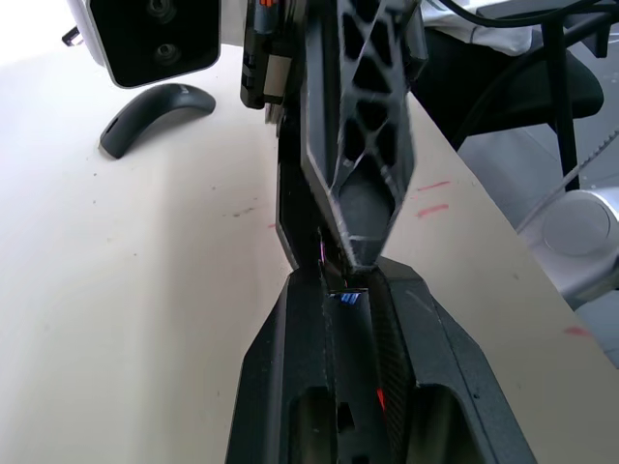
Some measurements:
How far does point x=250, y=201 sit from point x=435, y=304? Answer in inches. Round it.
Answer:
8
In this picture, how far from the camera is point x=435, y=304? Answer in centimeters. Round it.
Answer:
7
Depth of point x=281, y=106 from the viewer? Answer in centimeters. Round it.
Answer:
13
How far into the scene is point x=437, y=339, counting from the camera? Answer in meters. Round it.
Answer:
0.07
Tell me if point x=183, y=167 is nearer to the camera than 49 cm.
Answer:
Yes
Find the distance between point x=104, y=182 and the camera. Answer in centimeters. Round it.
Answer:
32
